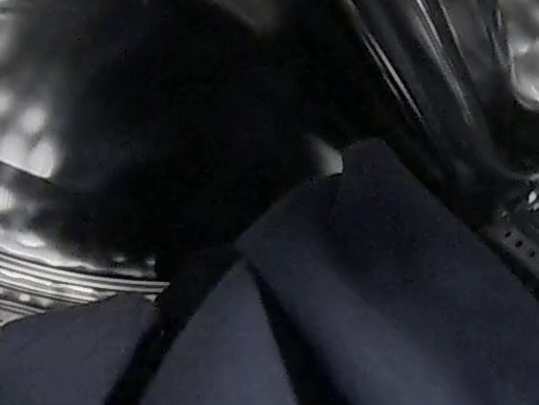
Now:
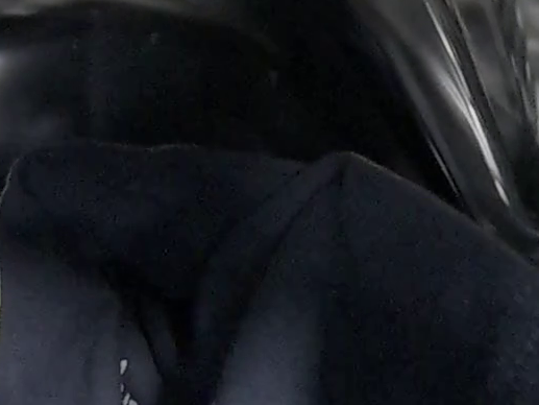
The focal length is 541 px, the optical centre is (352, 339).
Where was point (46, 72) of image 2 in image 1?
[44, 34]
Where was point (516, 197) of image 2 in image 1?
[488, 137]
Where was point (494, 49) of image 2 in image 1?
out of view
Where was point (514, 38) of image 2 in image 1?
out of view
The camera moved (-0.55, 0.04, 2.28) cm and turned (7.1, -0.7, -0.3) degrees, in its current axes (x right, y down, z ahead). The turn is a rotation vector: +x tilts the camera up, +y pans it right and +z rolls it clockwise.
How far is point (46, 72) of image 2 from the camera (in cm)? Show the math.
Match in image 1: (44, 34)
Lens distortion: too large to triangulate
Estimated depth ≈ 17.6 cm
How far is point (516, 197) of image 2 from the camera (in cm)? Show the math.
Match in image 1: (488, 137)
Lens distortion: too large to triangulate
Estimated depth ≈ 26.8 cm
